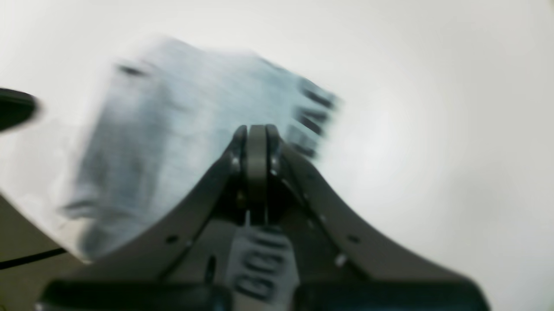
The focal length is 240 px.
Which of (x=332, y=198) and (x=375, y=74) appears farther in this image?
(x=375, y=74)

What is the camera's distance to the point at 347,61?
0.208m

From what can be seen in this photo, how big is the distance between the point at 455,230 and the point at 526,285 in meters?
0.062

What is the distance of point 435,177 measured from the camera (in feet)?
0.621

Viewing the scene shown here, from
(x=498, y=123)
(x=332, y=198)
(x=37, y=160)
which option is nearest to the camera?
(x=332, y=198)

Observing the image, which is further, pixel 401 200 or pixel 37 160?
pixel 37 160

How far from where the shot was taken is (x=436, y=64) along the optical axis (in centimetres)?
19.3

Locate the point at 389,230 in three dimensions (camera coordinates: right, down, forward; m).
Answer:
(0.092, 0.061, 0.195)

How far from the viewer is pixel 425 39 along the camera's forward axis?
196mm

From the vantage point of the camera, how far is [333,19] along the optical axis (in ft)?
0.696

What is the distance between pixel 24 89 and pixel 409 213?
17.49 inches

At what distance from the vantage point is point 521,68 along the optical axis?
180mm

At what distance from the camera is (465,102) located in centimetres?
18.7

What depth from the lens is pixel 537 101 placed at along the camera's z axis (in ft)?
0.578

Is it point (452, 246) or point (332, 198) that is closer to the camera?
point (332, 198)

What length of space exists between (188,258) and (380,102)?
0.639ft

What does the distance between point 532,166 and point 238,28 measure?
27.0cm

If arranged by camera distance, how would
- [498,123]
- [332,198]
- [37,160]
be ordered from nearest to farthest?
1. [332,198]
2. [498,123]
3. [37,160]

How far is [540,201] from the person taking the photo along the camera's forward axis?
0.174m

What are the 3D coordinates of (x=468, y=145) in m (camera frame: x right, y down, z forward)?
(0.150, -0.008, 0.185)

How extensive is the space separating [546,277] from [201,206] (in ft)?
0.839

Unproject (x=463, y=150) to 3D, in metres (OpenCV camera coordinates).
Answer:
(0.146, -0.004, 0.186)

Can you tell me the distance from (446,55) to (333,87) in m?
0.093
